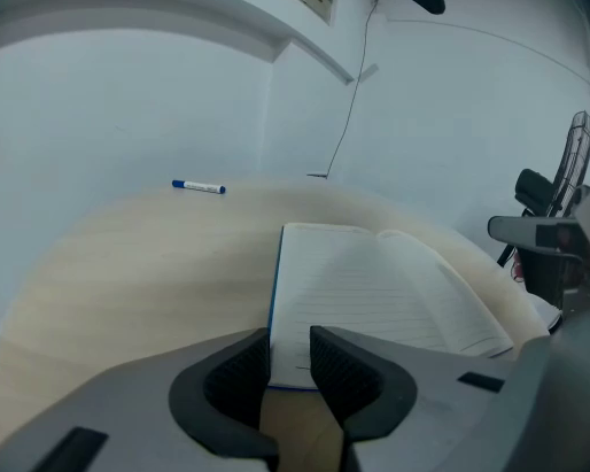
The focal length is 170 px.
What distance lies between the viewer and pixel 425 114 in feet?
3.10

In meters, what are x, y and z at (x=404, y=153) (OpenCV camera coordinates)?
(0.834, -0.634, 1.138)

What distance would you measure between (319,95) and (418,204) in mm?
1067

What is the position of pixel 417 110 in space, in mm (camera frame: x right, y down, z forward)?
(898, -925, 972)

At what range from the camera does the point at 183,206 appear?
289mm

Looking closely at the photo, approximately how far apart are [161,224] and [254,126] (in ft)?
2.94

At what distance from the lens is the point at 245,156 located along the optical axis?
3.068 feet

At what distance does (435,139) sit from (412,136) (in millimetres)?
170

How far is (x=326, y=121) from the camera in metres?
1.15

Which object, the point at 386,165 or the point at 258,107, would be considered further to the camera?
the point at 386,165

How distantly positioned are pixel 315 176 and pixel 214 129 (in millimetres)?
820

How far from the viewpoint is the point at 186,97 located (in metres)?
0.55

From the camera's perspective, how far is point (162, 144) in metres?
0.58

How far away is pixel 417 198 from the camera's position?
3.867ft

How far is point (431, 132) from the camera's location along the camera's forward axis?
970mm

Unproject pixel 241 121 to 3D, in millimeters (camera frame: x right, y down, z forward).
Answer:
(-278, -616, 809)

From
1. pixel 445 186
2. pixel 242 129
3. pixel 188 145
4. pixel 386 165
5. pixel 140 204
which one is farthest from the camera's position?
pixel 386 165

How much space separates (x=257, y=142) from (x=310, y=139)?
388mm

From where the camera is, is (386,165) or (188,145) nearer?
(188,145)

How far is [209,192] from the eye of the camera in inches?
14.60

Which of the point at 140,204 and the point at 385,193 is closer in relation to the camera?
the point at 140,204

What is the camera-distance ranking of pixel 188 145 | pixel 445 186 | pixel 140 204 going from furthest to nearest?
pixel 445 186, pixel 188 145, pixel 140 204

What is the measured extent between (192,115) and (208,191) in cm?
56.1
